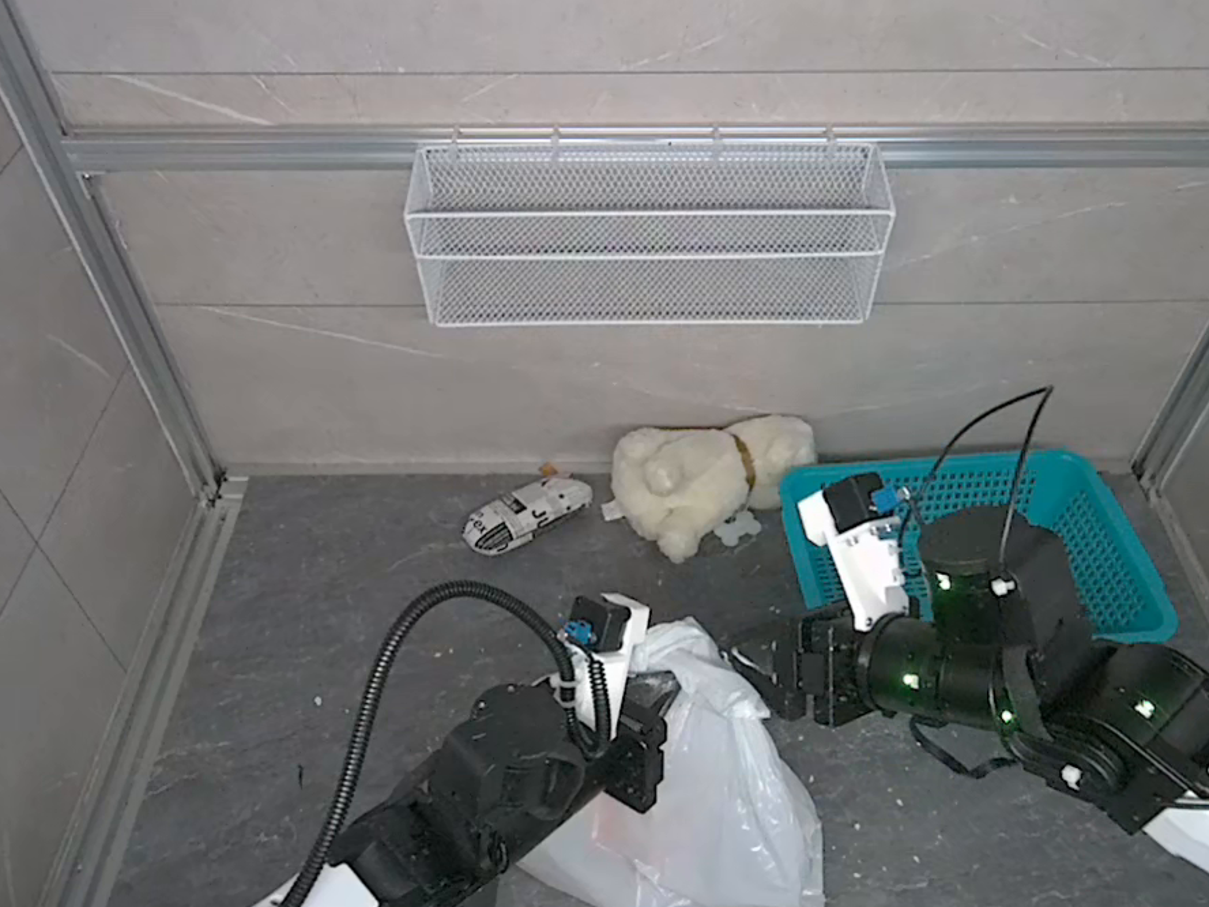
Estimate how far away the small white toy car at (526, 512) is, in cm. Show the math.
Actual span ≈ 16.5 cm
Edges: (463, 543), (588, 480)
Apparent span = √((588 - 463)² + (543 - 480)²) = 140 px
Focal length ≈ 990 px
Depth = focal length · actual span / apparent span = 990 · 16.5 / 140 = 116.7 cm
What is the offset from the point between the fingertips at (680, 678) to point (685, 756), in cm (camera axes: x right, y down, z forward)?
0.5, 6.2, 1.8
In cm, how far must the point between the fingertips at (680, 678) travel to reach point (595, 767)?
12.3
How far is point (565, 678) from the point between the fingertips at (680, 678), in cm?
14.2
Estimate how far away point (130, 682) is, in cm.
110.6
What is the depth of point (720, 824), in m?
0.798
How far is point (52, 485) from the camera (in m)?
0.966
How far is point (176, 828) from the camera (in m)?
0.944
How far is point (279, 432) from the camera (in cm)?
124.1
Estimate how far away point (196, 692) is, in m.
1.039
